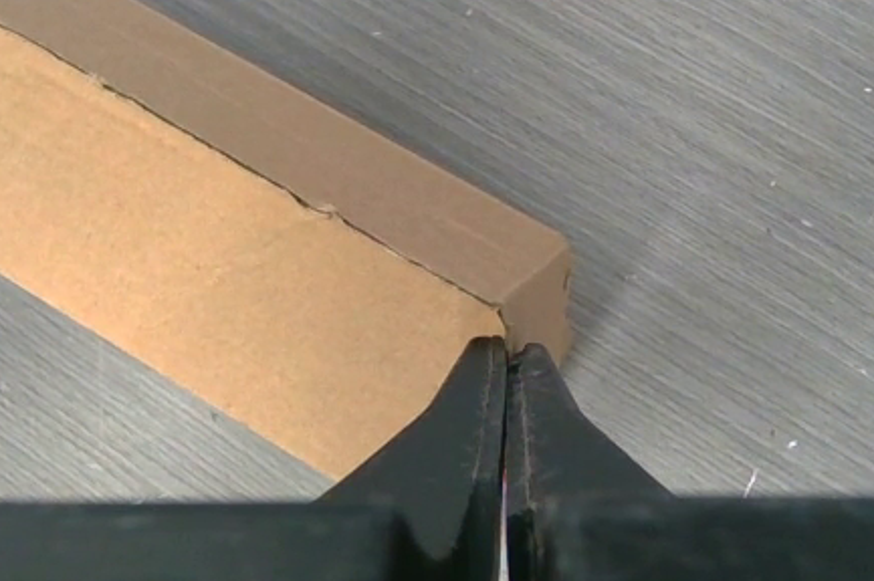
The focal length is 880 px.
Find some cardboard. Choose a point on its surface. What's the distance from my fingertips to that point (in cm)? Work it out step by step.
Where the fingertips would meet: at (502, 361), depth ≈ 14.9 cm
Cardboard: at (295, 265), depth ≈ 18.9 cm
Ahead = object depth - fingertip depth = 18.9 - 14.9 = 4.0 cm
Right of the fingertips ≈ -4.6 cm
Down from the fingertips ≈ -1.6 cm
Total distance = sqrt(ahead^2 + right^2 + down^2) = sqrt(4.0^2 + (-4.6)^2 + (-1.6)^2) = 6.3 cm
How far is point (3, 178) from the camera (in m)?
0.200
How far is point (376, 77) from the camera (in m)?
0.389
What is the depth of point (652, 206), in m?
0.371
